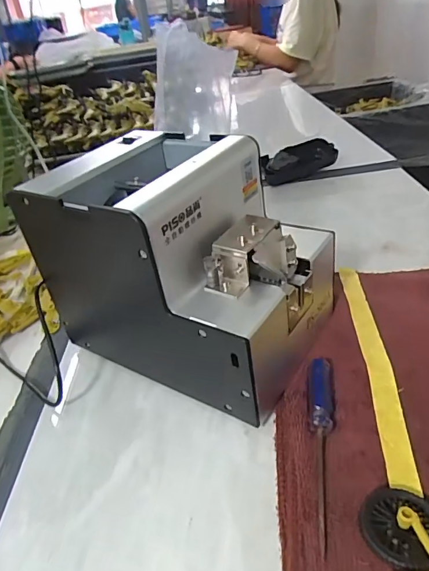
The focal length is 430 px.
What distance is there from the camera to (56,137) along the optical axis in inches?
32.98

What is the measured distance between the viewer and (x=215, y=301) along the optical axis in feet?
0.86

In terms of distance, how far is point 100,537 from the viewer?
0.23 m

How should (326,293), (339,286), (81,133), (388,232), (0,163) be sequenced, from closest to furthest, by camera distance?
1. (326,293)
2. (339,286)
3. (388,232)
4. (0,163)
5. (81,133)

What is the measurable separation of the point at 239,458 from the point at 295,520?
0.05 metres

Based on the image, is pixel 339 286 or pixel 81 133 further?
pixel 81 133

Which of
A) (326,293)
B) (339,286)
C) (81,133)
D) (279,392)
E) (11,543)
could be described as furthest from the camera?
(81,133)

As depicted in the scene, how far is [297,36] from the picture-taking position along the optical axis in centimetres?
134.6

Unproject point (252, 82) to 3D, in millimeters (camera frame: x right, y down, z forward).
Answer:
(127, -675, 1429)

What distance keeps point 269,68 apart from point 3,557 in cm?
153.6

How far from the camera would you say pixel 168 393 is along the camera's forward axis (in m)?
0.30

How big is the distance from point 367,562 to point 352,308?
18.7 centimetres

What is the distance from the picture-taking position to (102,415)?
11.85 inches

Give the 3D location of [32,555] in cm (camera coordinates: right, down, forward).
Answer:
(-9.7, 14.4, 22.8)

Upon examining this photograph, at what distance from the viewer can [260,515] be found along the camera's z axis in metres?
0.23

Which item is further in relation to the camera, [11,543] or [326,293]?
[326,293]

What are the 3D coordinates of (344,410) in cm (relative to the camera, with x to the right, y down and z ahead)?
(8.1, 7.8, 26.9)

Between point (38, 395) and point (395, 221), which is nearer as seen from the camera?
point (38, 395)

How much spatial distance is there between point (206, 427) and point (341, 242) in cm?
25.3

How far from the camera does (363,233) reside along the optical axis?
455 mm

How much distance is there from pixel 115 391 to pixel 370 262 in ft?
0.87

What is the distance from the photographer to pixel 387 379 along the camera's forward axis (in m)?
0.28

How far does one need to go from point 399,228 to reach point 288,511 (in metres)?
0.34
